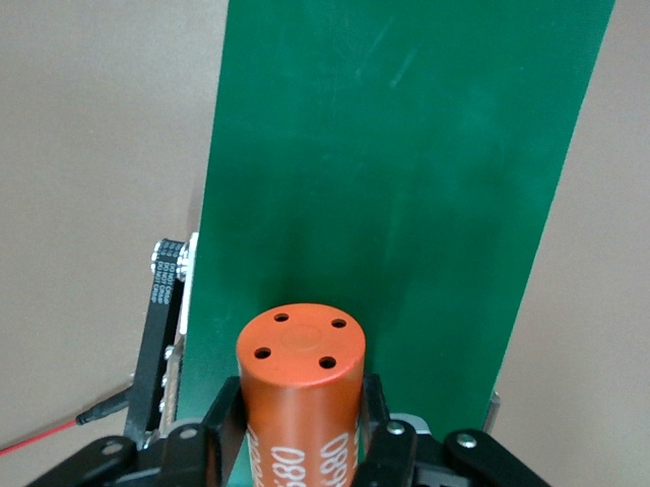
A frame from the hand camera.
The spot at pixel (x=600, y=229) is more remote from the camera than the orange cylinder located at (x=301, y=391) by 13.7 centimetres.
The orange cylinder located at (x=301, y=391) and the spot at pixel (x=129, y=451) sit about 4.9 centimetres from each other.
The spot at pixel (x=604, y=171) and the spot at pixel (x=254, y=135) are 22.0 centimetres apart.
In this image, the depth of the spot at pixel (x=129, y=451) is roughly 10.6 centimetres.
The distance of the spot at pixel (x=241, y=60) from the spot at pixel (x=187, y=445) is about 13.4 centimetres.
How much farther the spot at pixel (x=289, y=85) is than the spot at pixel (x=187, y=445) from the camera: 4.6 centimetres.
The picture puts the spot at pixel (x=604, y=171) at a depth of 24.4 centimetres.
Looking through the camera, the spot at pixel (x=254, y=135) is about 15.7 centimetres away.
